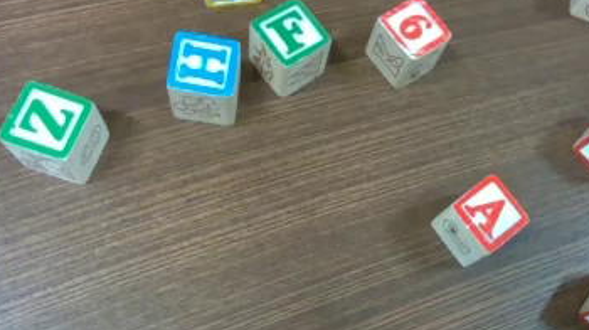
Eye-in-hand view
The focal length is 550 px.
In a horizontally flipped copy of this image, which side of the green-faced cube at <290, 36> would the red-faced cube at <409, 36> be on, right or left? left
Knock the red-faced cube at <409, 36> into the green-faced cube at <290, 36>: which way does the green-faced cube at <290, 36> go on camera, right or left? left
